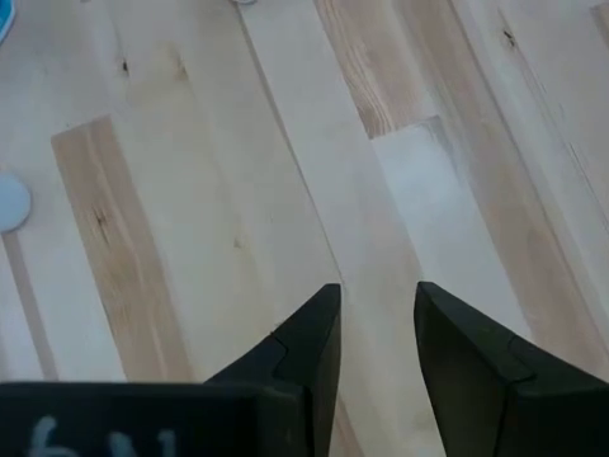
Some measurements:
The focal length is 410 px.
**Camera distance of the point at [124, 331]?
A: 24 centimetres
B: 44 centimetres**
A: 24 centimetres

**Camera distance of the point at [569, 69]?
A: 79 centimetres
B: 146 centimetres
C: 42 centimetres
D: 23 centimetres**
D: 23 centimetres

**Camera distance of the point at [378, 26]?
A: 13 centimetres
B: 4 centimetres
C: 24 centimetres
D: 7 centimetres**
C: 24 centimetres

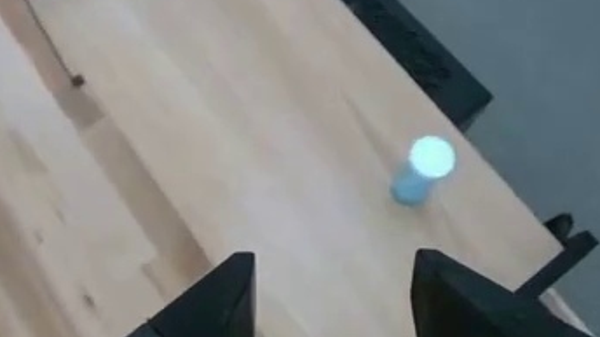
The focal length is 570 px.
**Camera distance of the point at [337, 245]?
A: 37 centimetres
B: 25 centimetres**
A: 37 centimetres

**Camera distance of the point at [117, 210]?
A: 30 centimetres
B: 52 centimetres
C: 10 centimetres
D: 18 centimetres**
B: 52 centimetres

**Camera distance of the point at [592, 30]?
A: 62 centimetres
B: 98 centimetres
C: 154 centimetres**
C: 154 centimetres

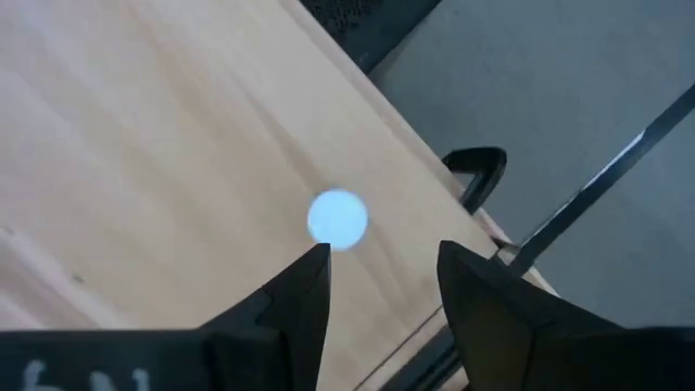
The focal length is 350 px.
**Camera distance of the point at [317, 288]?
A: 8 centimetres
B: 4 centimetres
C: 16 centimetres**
A: 8 centimetres

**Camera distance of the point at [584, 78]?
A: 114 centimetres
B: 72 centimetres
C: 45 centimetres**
A: 114 centimetres

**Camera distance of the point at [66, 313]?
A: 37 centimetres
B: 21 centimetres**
B: 21 centimetres

